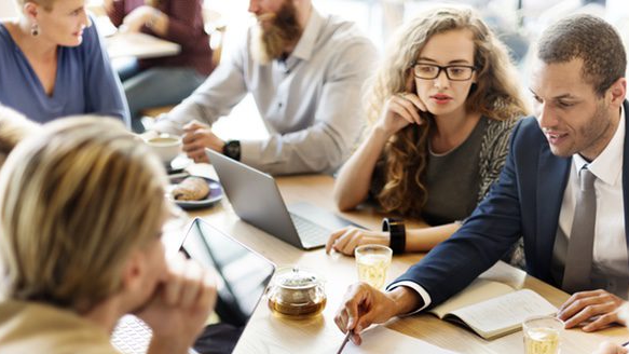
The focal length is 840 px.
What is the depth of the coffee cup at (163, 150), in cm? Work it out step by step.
Opposite edges: (148, 137), (170, 165)
True size ≈ 11.5 cm
Size in the image = sqrt((170 - 148)^2 + (165 - 137)^2) = 36 px
Distance from the camera = focal length * true size / size in the image = 840 * 11.5 / 36 = 268.3 cm
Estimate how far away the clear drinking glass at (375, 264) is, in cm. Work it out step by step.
Opposite edges: (377, 244), (377, 289)
True size ≈ 10.5 cm
Size in the image = 289 - 244 = 45 px
Distance from the camera = focal length * true size / size in the image = 840 * 10.5 / 45 = 196.0 cm
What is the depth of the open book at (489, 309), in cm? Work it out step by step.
Opposite edges: (431, 312), (557, 309)
True size ≈ 27.5 cm
Size in the image = sqrt((557 - 431)^2 + (312 - 309)^2) = 126 px
Distance from the camera = focal length * true size / size in the image = 840 * 27.5 / 126 = 183.3 cm
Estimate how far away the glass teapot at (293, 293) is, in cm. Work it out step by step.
Opposite edges: (267, 294), (326, 294)
True size ≈ 12.5 cm
Size in the image = 326 - 267 = 59 px
Distance from the camera = focal length * true size / size in the image = 840 * 12.5 / 59 = 178.0 cm
